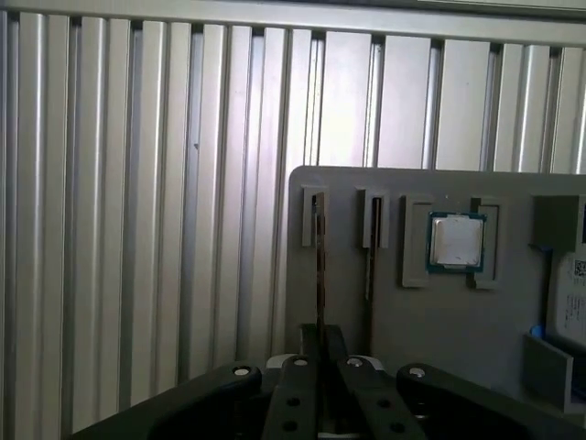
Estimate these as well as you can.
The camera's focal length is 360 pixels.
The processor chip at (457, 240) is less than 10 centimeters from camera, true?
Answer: No
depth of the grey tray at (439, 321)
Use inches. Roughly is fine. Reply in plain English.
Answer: In camera coordinates, the grey tray at (439, 321) has a depth of 9 inches.
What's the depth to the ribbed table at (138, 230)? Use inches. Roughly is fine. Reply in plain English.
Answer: The camera sees the ribbed table at (138, 230) at a depth of 10 inches.
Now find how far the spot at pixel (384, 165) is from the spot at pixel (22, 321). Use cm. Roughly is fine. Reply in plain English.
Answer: The vector from the spot at pixel (22, 321) to the spot at pixel (384, 165) has a length of 27 centimeters.
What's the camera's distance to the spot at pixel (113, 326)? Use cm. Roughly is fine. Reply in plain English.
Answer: In this image, the depth of the spot at pixel (113, 326) is roughly 25 centimeters.
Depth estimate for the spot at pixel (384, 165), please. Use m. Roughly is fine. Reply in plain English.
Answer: Measured from the camera, the spot at pixel (384, 165) is 0.24 meters away.
